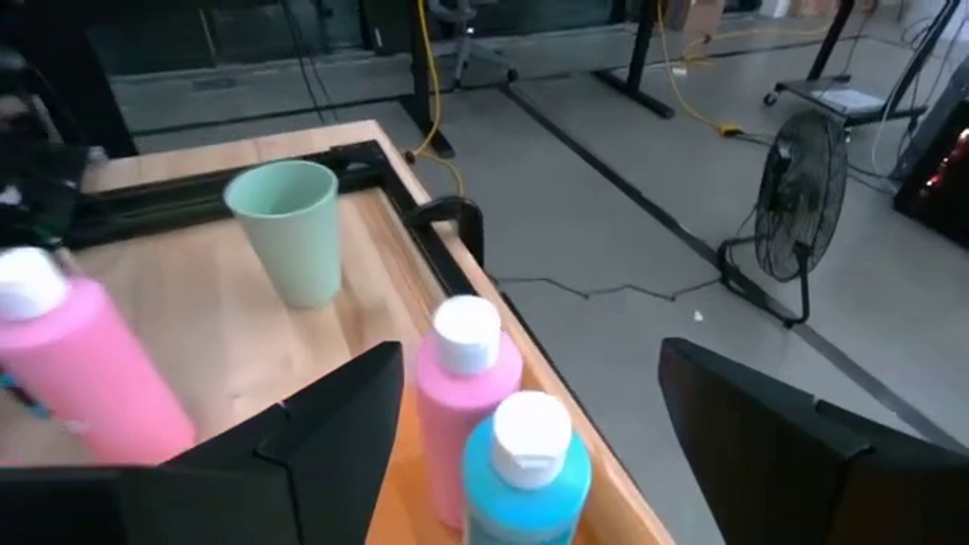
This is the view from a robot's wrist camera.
Distance from the claw tips to the pink bottle at 76,361 is estimated at 24.7 cm.
The side offset from the fingertips to the mint-green cup works out to 19.1 cm left.
Measured along the approach axis, the fingertips are short of the mint-green cup by 31.1 cm.
